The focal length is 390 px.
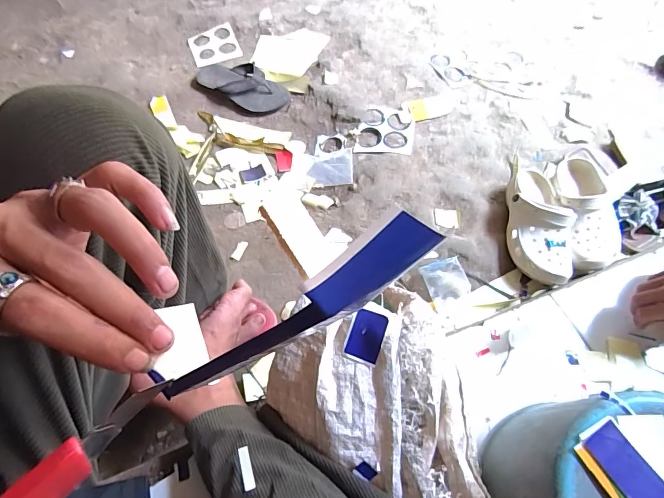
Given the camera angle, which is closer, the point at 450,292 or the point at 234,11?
the point at 450,292

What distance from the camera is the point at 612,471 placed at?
339mm

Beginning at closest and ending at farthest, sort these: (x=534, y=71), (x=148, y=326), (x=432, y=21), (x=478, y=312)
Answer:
(x=148, y=326)
(x=478, y=312)
(x=534, y=71)
(x=432, y=21)

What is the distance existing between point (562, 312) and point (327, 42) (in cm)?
89.2

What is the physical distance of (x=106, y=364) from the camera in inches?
6.72

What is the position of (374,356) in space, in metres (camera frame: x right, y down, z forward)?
(0.048, 0.120, 0.436)

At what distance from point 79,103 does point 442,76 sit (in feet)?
3.089

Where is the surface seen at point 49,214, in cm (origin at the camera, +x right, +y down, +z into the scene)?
(-13.4, -1.6, 18.6)

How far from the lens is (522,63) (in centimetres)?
102.8

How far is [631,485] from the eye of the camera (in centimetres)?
33.3

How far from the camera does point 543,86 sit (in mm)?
984

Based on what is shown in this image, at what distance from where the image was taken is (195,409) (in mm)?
473

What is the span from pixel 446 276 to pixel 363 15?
2.752ft

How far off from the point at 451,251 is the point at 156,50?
3.231ft

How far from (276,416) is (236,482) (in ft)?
0.271

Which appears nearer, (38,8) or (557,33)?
(557,33)

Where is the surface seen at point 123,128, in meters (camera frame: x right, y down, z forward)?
(-0.146, -0.084, 0.273)

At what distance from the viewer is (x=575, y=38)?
3.488 feet

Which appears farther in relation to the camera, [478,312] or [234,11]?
[234,11]

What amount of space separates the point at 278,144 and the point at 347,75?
281mm

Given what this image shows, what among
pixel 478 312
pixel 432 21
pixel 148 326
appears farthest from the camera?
pixel 432 21

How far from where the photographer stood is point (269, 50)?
1096mm

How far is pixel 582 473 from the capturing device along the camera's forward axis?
0.339 metres
